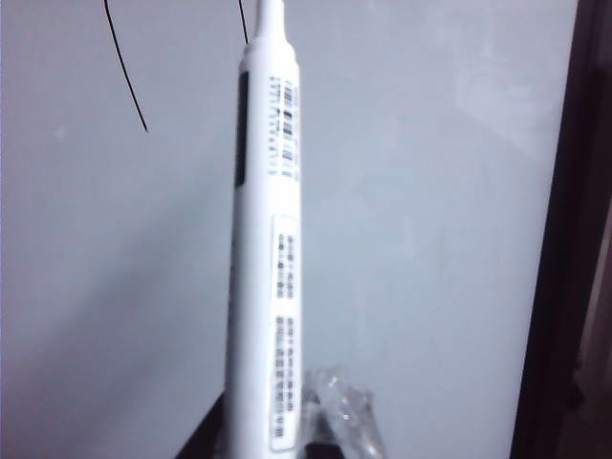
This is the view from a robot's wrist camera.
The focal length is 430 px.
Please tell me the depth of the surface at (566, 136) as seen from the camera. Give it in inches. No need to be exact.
13
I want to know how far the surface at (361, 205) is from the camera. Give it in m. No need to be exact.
0.34
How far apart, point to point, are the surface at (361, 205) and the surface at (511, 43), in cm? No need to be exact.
15
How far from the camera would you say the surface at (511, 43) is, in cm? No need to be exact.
30
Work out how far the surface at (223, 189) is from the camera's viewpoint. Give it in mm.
339
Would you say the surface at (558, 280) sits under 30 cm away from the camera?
No.
